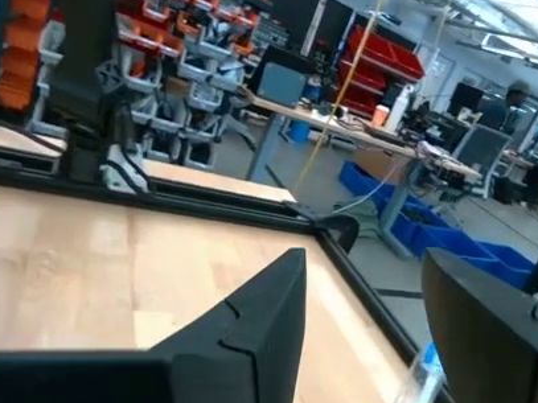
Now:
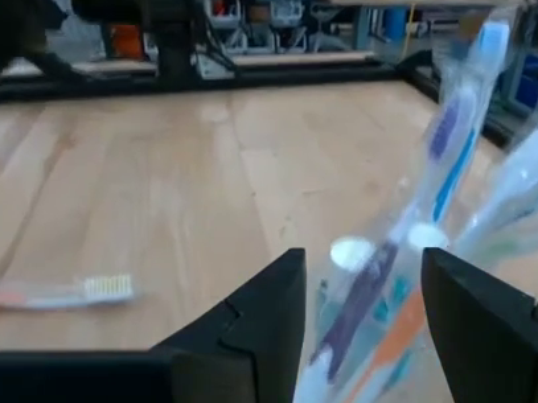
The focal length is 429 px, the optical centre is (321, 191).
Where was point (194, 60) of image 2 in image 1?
[105, 166]
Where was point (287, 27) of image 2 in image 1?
[202, 109]
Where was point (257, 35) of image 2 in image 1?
[168, 106]
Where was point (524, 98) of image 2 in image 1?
[397, 232]
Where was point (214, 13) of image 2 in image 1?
[131, 73]
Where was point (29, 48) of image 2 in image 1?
moved
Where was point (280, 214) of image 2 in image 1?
out of view
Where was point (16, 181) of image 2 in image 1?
out of view
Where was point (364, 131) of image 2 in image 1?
hidden
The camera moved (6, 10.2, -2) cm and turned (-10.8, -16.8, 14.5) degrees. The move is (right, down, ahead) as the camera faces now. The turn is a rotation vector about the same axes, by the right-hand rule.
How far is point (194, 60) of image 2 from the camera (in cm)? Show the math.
Match in image 1: (105, 166)
Lens distortion: small
Corrected for the turn = (105, 166) rotated by (10.8, 16.8, -14.5) degrees = (234, 126)
Shift in y = 126 - 60 = 66 px
Pixels from centre = 126 - 191 = -65 px
Depth = (focal length · move down - pixels from centre · move ahead) / shift = (429 · 10.2 - (-65) · (-2)) / 66 = (4375.8 - 130) / 66 = 4245.8 / 66 = 64.3 cm
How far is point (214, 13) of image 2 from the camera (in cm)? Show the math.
Match in image 1: (131, 73)
Lens distortion: small
Corrected for the turn = (131, 73) rotated by (10.8, 16.8, -14.5) degrees = (228, 32)
Shift in y = 32 - 13 = 19 px
Pixels from centre = 32 - 191 = -159 px
Depth = (focal length · move down - pixels from centre · move ahead) / shift = (429 · 10.2 - (-159) · (-2)) / 19 = (4375.8 - 318) / 19 = 4057.8 / 19 = 213.6 cm
